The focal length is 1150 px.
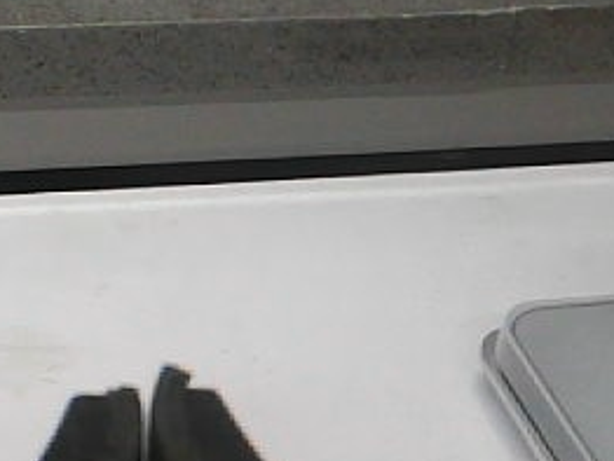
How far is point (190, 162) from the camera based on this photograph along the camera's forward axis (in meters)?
0.610

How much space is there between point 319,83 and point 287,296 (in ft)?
0.384

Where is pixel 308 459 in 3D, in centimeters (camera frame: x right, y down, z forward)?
(0.0, 8.9, 45.2)

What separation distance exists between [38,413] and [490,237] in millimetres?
252

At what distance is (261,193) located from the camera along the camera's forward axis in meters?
0.607

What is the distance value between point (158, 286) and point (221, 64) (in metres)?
0.117

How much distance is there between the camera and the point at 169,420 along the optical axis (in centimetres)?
11.1

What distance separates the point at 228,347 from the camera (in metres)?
0.502

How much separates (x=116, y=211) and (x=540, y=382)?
0.766 ft

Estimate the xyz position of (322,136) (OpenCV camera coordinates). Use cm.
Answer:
(0.8, -5.0, 62.0)

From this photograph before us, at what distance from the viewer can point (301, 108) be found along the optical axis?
1.989 feet

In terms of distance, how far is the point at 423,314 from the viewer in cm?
53.7

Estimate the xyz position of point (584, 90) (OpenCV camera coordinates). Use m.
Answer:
(0.147, -0.076, 0.646)

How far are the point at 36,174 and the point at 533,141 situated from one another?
0.274 meters

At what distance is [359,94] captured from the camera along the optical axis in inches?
24.02

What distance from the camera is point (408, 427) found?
47.5 cm

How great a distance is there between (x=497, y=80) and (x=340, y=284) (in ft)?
0.489

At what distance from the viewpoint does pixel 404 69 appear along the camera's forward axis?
59.4 cm
